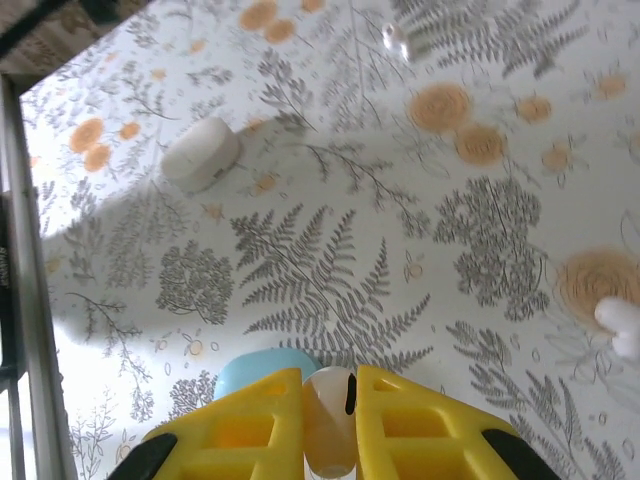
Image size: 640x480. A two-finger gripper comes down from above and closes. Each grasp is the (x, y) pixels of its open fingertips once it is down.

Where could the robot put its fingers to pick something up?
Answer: [[168, 200], [245, 125]]

